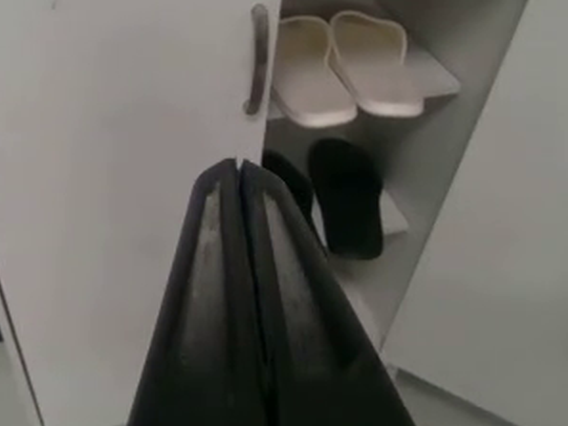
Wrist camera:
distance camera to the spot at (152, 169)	56.3 cm
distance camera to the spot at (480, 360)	93.3 cm
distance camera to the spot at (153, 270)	66.2 cm
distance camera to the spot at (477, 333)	90.4 cm
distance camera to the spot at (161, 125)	53.1 cm
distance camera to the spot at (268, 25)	49.7 cm
